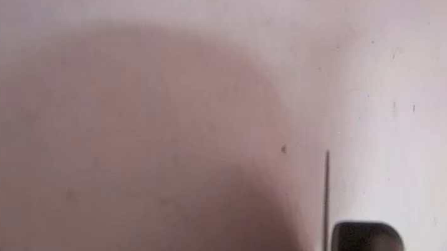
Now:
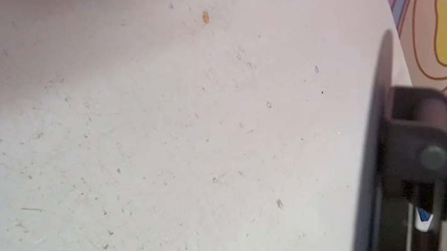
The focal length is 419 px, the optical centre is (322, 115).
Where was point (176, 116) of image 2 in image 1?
out of view
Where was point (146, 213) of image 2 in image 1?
out of view
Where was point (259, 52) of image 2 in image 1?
out of view
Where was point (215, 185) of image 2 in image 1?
out of view
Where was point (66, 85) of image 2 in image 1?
out of view
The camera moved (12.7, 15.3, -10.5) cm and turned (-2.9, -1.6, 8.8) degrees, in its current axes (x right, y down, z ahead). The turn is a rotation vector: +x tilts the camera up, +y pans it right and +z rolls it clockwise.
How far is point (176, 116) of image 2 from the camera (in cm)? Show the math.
Same point in image 1: out of view, so can't triangulate
Depth ≈ 24.9 cm
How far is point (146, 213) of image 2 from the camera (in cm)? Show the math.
Same point in image 1: out of view, so can't triangulate
Depth ≈ 22.5 cm
